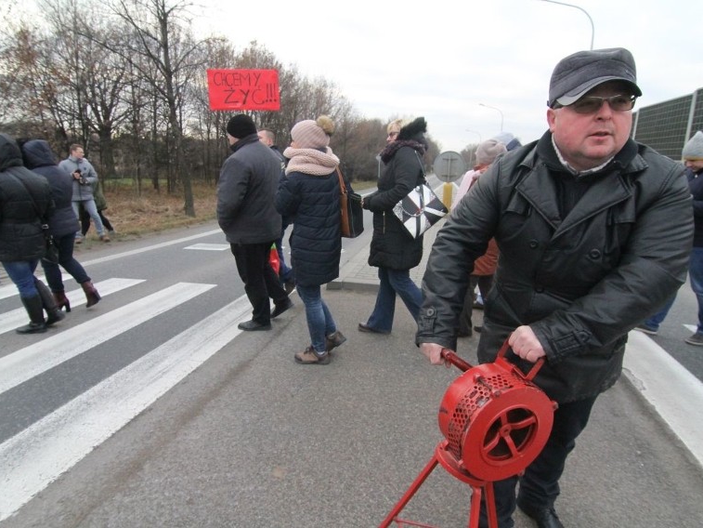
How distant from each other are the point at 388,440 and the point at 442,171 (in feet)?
26.9

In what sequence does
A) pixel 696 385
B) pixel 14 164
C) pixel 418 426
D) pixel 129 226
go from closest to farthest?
pixel 418 426, pixel 696 385, pixel 14 164, pixel 129 226

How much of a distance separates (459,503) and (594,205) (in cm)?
162

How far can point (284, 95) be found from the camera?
102ft

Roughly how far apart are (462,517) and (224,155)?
35.1m

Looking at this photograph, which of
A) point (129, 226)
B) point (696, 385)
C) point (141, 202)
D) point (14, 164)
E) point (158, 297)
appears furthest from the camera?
point (141, 202)

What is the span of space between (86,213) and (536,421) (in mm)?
10492

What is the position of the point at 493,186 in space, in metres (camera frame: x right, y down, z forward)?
(0.56, -0.31, 1.76)

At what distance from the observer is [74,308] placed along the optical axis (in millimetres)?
5371

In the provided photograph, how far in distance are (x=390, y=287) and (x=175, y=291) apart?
3339 mm

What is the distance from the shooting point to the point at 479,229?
179 cm

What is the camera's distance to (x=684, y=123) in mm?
17060

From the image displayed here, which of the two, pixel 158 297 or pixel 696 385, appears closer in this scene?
pixel 696 385

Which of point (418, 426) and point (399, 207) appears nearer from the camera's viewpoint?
point (418, 426)

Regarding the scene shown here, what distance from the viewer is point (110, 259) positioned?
26.5 ft

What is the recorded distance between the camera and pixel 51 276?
193 inches

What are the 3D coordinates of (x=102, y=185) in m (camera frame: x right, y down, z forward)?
(-12.62, -3.98, 22.57)

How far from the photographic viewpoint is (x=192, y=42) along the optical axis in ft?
61.8

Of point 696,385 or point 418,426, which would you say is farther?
point 696,385

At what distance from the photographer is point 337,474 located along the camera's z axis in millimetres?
2459

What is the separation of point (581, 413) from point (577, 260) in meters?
0.78

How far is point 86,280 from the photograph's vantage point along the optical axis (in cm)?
527

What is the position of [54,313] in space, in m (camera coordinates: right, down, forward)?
(-3.13, 0.52, 4.68)
